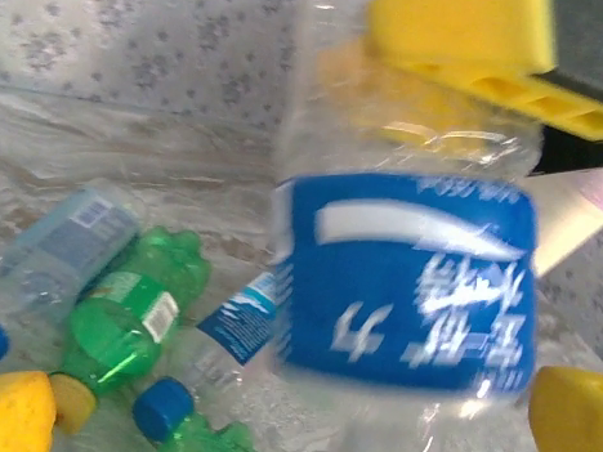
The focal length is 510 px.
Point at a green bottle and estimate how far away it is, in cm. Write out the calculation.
Position in the image: (119, 329)
Edge pixels: (88, 294), (158, 357)
Apparent span = √((158 − 88)² + (357 − 294)²) = 94 px
True span ≈ 5.7 cm
Depth = focal length × true span ÷ apparent span = 510 × 5.7 ÷ 94 = 30.9 cm
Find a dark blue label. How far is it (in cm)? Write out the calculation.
Position in the image: (406, 277)
Edge pixels: (278, 283), (534, 286)
Apparent span = √((534 − 278)² + (286 − 283)²) = 256 px
True span ≈ 5.4 cm
Depth = focal length × true span ÷ apparent span = 510 × 5.4 ÷ 256 = 10.8 cm
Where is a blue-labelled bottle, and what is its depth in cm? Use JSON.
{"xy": [402, 242], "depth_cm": 10.1}
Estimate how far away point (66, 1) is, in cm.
50.0
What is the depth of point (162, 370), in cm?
31.2
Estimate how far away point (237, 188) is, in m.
0.551
